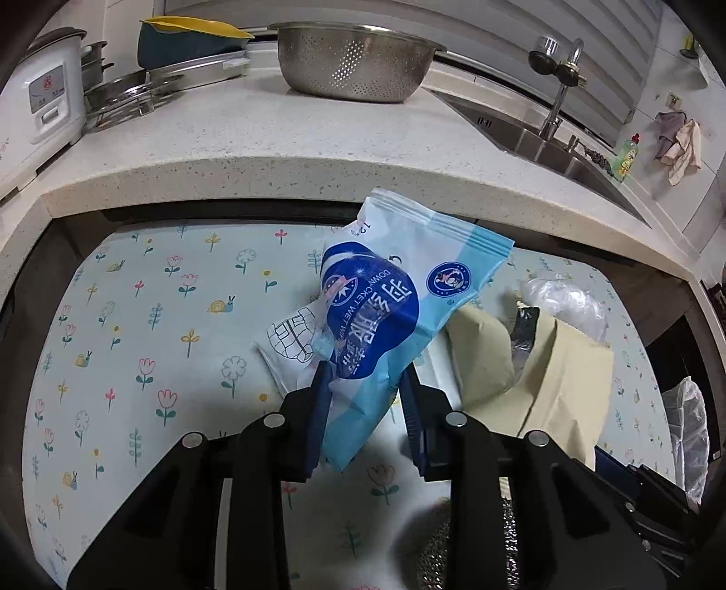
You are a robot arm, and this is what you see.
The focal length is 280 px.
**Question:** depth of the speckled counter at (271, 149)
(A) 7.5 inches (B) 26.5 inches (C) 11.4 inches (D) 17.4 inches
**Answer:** (A) 7.5 inches

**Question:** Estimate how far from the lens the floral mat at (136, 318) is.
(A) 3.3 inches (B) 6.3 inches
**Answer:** (B) 6.3 inches

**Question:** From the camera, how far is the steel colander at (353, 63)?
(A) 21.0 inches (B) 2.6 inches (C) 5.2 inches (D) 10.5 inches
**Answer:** (D) 10.5 inches

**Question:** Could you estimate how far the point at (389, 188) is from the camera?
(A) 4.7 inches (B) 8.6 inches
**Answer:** (B) 8.6 inches

